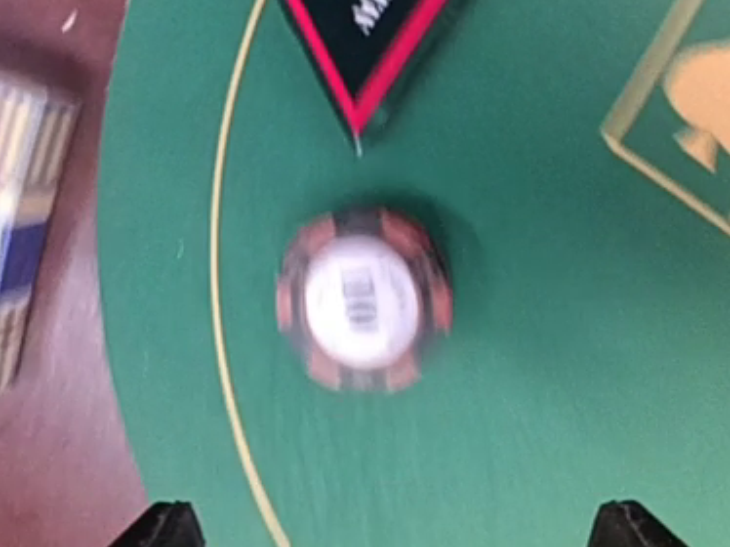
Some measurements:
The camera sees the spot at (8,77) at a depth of 16.9 cm.
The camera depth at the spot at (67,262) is 17.7 cm.
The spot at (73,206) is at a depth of 17.3 cm.
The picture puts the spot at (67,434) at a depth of 18.7 cm.
